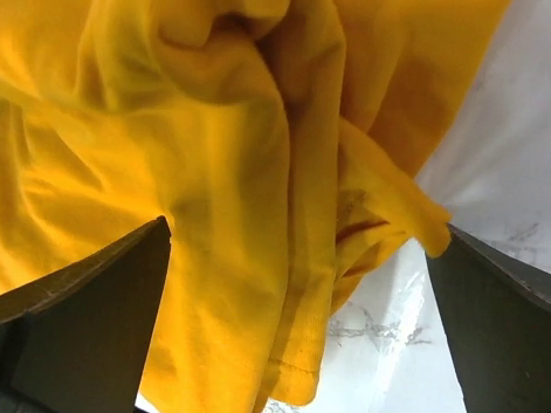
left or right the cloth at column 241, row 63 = left
